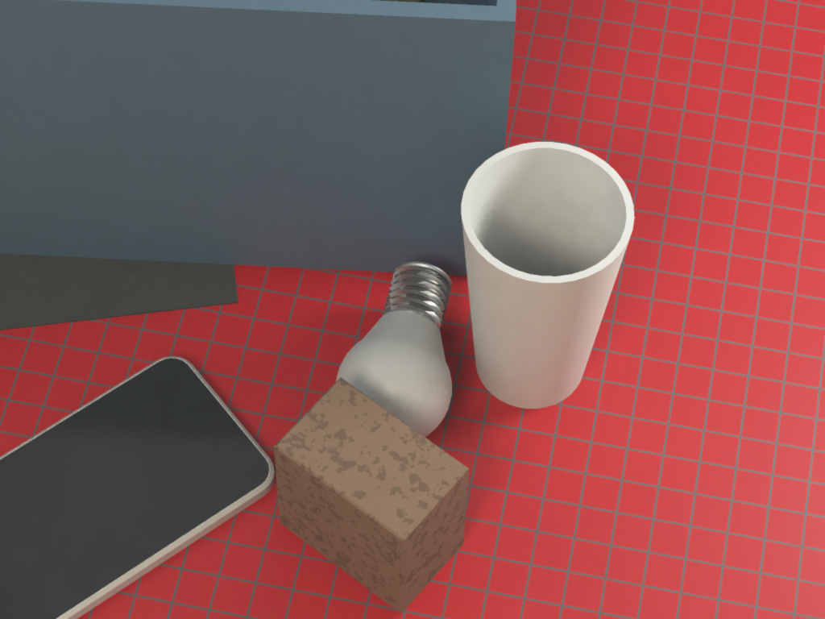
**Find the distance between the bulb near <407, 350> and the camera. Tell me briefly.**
The depth is 33.5 inches.

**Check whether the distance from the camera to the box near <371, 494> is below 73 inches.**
yep

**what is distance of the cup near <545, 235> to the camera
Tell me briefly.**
34.2 inches, roughly.

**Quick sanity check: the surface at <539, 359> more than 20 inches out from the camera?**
yep

